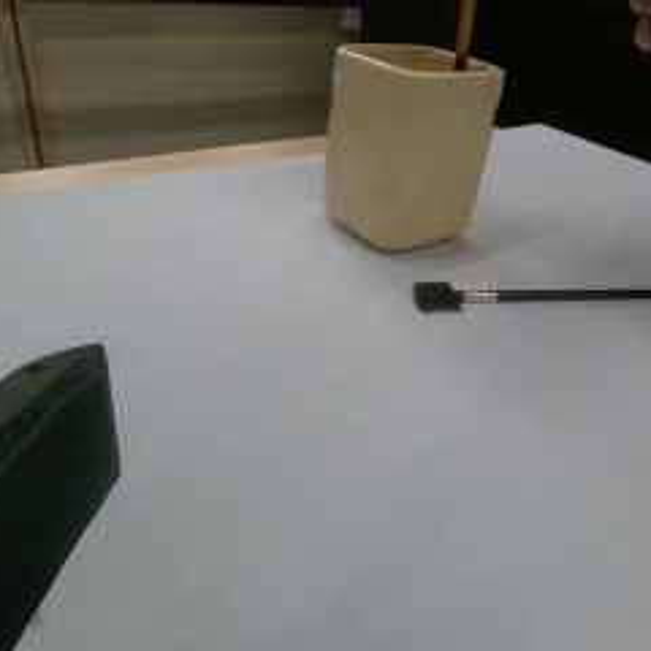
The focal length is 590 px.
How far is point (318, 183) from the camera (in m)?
0.465
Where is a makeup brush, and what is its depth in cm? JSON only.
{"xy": [438, 299], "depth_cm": 32.8}
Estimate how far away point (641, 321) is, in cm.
33.9
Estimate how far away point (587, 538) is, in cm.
20.8
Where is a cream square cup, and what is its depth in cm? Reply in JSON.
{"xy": [413, 109], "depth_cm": 32.0}
